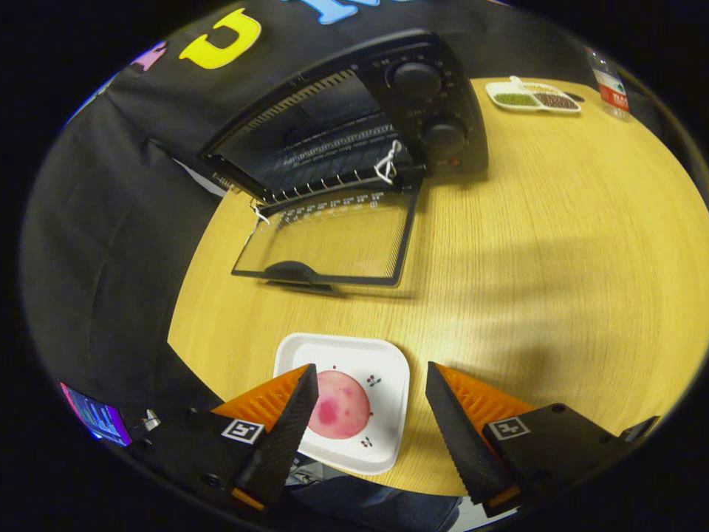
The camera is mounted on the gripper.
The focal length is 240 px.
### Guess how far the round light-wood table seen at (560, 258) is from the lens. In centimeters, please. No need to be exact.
In camera coordinates, the round light-wood table seen at (560, 258) has a depth of 16 cm.

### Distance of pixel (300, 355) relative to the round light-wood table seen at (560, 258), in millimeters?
Measured in 3D, the distance from the round light-wood table seen at (560, 258) to pixel (300, 355) is 299 mm.

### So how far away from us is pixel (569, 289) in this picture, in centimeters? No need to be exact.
In this image, the depth of pixel (569, 289) is roughly 15 cm.

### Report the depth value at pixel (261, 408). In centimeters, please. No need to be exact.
The distance from the camera to pixel (261, 408) is 9 cm.

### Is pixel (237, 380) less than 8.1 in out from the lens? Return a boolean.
false

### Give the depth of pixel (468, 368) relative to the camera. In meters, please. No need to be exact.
Relative to the camera, pixel (468, 368) sits at a depth of 0.18 m.

